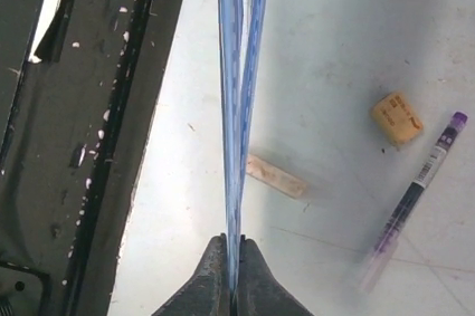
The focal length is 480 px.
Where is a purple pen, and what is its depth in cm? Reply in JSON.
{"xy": [381, 254], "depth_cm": 33.1}
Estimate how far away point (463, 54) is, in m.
0.336
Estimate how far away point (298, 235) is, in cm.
33.0
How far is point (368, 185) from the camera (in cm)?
33.3
